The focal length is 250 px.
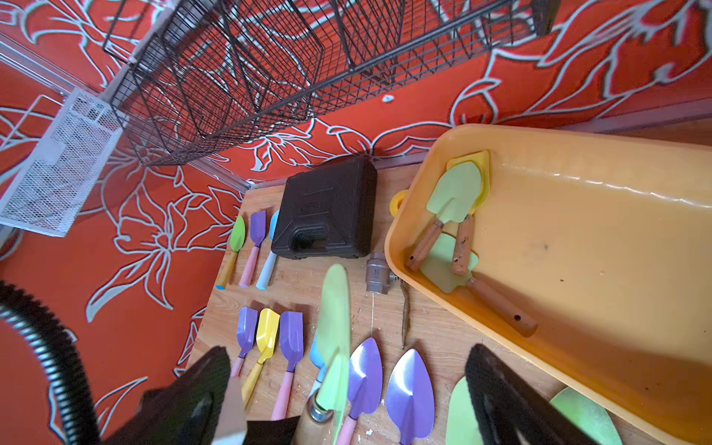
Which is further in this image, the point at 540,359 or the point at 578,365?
the point at 578,365

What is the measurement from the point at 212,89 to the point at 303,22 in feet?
0.838

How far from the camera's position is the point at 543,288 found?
1.049 feet

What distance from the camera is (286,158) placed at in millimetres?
673

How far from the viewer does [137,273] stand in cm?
64.7

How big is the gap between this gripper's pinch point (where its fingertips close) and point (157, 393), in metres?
0.153

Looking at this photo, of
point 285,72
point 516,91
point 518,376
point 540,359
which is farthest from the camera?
point 285,72

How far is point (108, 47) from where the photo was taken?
0.441 meters

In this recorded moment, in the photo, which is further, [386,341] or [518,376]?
[386,341]

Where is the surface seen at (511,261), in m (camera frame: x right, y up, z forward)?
(0.229, -0.058, 0.349)

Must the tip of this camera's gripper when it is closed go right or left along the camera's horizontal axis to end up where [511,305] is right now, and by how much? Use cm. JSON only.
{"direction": "right", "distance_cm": 20.4}

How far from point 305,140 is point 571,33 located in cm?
46.5

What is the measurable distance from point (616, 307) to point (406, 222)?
259 millimetres

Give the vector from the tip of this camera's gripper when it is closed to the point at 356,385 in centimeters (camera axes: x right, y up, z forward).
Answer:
(1.3, -20.4, 31.0)

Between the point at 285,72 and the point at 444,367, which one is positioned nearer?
the point at 444,367

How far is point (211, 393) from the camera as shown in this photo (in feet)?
0.276

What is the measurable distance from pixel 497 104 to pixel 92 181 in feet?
2.455

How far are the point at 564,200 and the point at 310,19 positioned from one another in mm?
409

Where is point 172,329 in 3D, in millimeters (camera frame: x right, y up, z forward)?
(-496, -297, 705)

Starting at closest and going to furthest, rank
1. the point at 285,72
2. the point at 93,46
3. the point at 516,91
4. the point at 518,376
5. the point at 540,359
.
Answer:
the point at 518,376 → the point at 540,359 → the point at 516,91 → the point at 285,72 → the point at 93,46

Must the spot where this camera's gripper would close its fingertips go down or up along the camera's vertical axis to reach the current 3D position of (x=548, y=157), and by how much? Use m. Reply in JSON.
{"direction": "up", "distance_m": 0.127}

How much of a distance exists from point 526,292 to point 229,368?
0.365 meters

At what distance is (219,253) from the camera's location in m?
0.817

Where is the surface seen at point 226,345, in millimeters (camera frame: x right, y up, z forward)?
(-305, -300, 623)

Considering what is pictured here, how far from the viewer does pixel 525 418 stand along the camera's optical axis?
0.218 feet

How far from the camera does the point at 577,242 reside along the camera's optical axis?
317 mm

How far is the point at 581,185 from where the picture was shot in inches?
13.15
